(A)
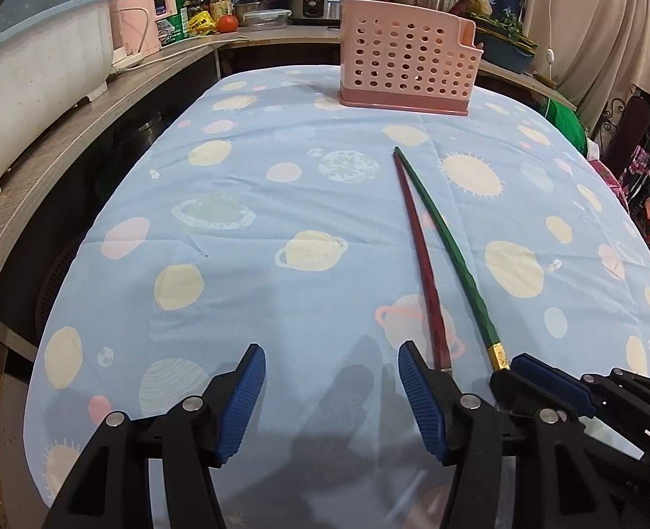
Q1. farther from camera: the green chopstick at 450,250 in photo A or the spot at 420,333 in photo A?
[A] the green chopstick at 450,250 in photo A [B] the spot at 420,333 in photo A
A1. [A] the green chopstick at 450,250 in photo A

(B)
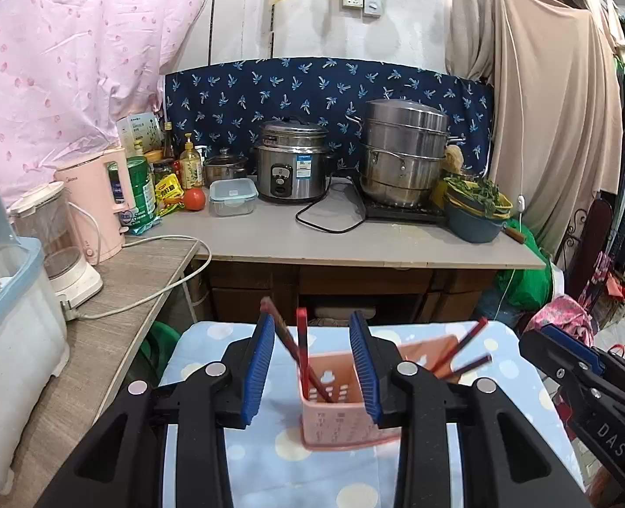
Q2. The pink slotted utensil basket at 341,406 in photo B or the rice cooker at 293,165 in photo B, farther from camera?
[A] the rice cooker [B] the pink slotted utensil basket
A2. [A] the rice cooker

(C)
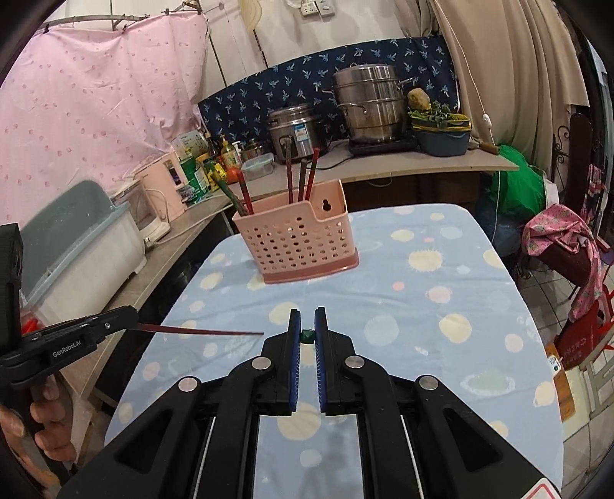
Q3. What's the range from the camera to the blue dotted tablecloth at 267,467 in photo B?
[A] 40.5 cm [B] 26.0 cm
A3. [B] 26.0 cm

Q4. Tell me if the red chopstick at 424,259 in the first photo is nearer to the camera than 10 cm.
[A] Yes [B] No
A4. [B] No

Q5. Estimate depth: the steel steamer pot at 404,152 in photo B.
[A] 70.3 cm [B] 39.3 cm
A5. [A] 70.3 cm

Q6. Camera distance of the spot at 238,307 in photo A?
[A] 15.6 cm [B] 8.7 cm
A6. [A] 15.6 cm

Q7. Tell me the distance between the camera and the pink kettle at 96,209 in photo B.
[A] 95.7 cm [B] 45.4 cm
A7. [B] 45.4 cm

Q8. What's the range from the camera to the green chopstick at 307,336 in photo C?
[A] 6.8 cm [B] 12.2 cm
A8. [B] 12.2 cm

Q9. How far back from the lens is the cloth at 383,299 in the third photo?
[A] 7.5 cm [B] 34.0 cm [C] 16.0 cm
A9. [B] 34.0 cm

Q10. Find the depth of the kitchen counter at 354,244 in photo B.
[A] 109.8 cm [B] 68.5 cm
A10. [B] 68.5 cm

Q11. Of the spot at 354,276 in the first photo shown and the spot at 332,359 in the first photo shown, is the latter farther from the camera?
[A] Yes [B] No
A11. [B] No

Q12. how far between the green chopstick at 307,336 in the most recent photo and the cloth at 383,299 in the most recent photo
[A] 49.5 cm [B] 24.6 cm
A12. [B] 24.6 cm

